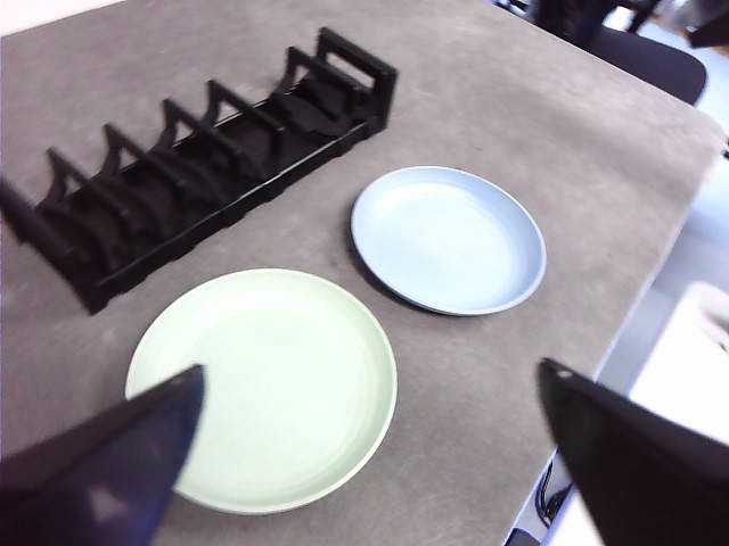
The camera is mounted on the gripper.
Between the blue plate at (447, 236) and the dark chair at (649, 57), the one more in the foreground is the blue plate.
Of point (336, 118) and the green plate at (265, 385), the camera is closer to the green plate at (265, 385).
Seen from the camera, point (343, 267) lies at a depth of 20 in.
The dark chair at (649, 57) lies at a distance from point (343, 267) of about 62 in.
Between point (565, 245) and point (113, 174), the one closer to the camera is point (113, 174).
